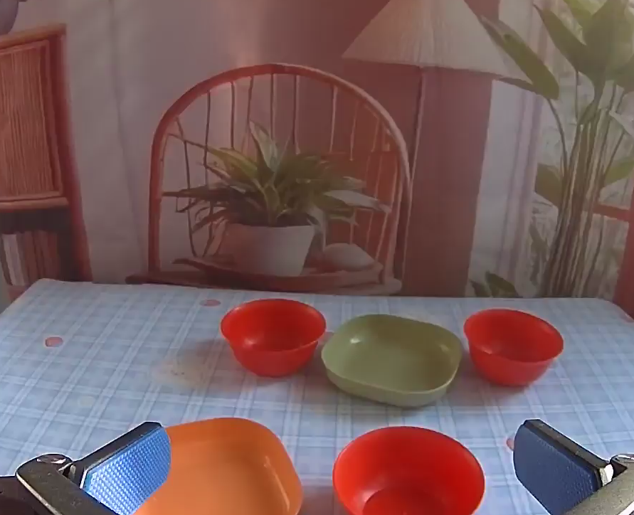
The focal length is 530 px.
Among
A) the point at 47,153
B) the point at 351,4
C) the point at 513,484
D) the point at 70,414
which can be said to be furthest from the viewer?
the point at 47,153

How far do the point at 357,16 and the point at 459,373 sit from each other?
0.513 m

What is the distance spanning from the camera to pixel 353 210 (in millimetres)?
842

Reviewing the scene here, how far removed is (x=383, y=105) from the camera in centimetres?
77.2

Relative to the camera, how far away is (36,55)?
0.739 metres

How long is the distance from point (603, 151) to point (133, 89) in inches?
29.92

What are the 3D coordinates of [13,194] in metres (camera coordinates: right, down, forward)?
(-0.539, -0.120, 0.833)

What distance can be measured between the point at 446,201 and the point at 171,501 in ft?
2.033

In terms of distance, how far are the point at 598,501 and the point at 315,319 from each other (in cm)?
54.9

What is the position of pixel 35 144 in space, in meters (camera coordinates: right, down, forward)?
(-0.476, -0.197, 0.800)

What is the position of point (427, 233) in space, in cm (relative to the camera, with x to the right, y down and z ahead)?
(17.9, -4.0, 85.6)

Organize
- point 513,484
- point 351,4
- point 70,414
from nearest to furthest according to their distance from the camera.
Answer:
1. point 513,484
2. point 70,414
3. point 351,4

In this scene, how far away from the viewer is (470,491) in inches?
14.77

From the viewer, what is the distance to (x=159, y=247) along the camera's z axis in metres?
0.872

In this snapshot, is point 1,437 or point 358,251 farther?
point 358,251

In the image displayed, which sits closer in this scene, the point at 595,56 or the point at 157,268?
the point at 595,56

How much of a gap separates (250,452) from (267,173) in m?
0.479

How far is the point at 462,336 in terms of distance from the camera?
657mm

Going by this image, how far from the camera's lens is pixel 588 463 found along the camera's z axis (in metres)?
0.086

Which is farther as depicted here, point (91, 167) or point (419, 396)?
point (91, 167)

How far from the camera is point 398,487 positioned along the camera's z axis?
41.2 centimetres

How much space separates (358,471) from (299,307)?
0.258 meters

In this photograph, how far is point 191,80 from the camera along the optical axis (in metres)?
0.762
